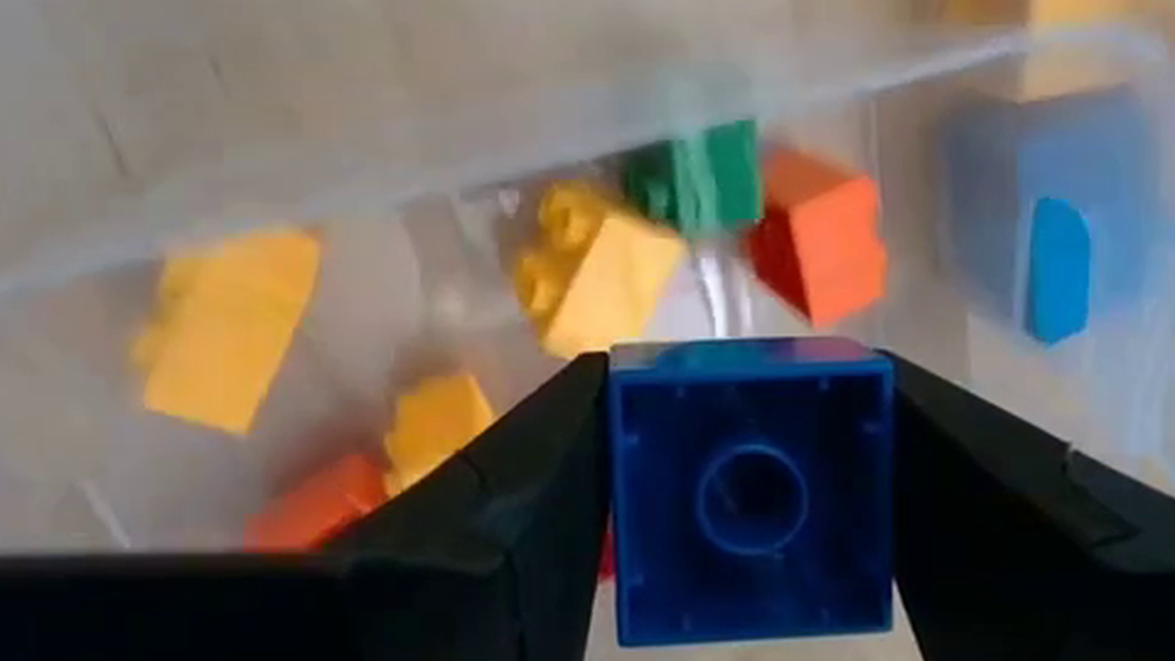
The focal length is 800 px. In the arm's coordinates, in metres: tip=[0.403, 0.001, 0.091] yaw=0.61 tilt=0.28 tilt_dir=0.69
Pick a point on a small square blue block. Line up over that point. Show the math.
Small square blue block: at (746, 416)
Spot straight below the gripper: (729, 405)
Error right in the image ~ -0.004 m
Error up in the image ~ 0.008 m
Image right, in the arm's axes = (cos(yaw), sin(yaw)) = (cos(0.61), sin(0.61)) = (0.820, 0.573)
Image up, in the arm's axes = (-sin(yaw), cos(yaw)) = (-0.573, 0.820)
Move = error right * image right + error up * image up = -0.004 * (0.820, 0.573) + 0.008 * (-0.573, 0.820) = (-0.008, 0.004) m
Goal = tip + move = (0.403, 0.001) + (-0.008, 0.004) = (0.395, 0.005) m
Length of the move = sqrt((-0.008)**2 + 0.004**2) = 0.009 m
Lined up before the move (within 0.02 m)? 0.009 < 0.02, so yes
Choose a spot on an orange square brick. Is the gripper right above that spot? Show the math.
Orange square brick: at (817, 251)
Spot straight below the gripper: (729, 405)
Error right in the image ~ 0.046 m
Error up in the image ~ -0.003 m
Image right, in the arm's axes = (cos(yaw), sin(yaw)) = (cos(0.61), sin(0.61)) = (0.820, 0.573)
Image up, in the arm's axes = (-sin(yaw), cos(yaw)) = (-0.573, 0.820)
Move = error right * image right + error up * image up = 0.046 * (0.820, 0.573) + (-0.003) * (-0.573, 0.820) = (0.039, 0.024) m
Goal = tip + move = (0.403, 0.001) + (0.039, 0.024) = (0.442, 0.025) m
Length of the move = sqrt(0.039**2 + 0.024**2) = 0.046 m
Lined up (within 0.02 m)? 0.046 >= 0.02, so no
